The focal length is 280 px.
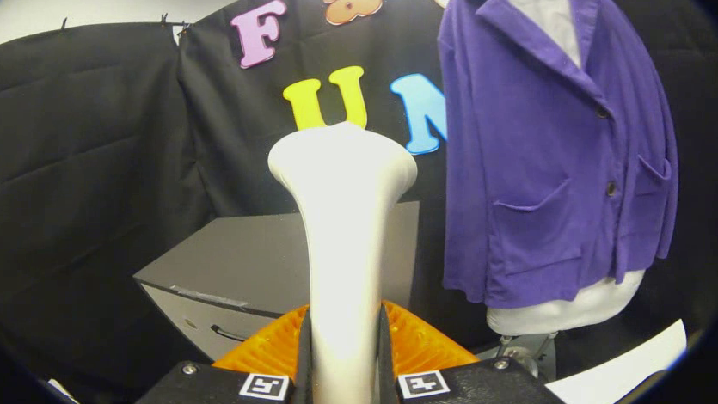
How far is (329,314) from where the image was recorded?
0.384 feet

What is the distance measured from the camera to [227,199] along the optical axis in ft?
3.725

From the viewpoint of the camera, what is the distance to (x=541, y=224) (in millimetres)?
358

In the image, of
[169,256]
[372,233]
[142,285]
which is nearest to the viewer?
[372,233]

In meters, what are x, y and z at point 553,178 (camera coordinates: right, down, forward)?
(0.282, -0.033, 0.336)

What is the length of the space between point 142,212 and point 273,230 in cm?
71.3

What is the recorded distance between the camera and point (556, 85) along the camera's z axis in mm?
280

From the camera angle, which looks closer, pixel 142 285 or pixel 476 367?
pixel 476 367

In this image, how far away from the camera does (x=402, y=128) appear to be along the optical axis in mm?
935

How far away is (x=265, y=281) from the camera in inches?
14.29

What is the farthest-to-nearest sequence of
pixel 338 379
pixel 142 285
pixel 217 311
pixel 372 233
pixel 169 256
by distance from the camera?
pixel 169 256
pixel 142 285
pixel 217 311
pixel 372 233
pixel 338 379

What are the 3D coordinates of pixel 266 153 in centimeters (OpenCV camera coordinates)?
(-36.6, -22.0, 106.5)

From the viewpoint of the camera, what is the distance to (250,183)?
1098 mm

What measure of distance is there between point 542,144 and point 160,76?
1351 mm

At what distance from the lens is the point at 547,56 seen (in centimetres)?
25.8

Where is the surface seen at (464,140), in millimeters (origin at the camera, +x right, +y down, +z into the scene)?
(157, -101, 386)

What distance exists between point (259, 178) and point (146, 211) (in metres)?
0.493

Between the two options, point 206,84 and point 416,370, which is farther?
point 206,84

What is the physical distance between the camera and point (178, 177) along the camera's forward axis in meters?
0.987

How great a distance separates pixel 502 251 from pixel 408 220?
0.165 m

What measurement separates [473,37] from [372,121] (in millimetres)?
676

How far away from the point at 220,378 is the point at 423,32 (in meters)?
1.060

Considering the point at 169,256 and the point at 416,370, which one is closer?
the point at 416,370
